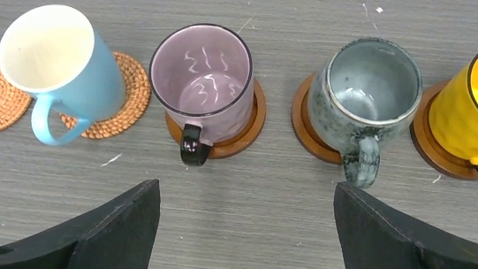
Prompt: fingertips to the brown coaster seen at x=138, y=90 under 60 cm?
A) No
B) Yes
Response: B

Prompt: fingertips to the bare woven coaster seen at x=1, y=103 under 50 cm?
A) Yes
B) No
Response: A

Prompt: fingertips to the purple cup under 10 cm?
A) No
B) Yes
Response: A

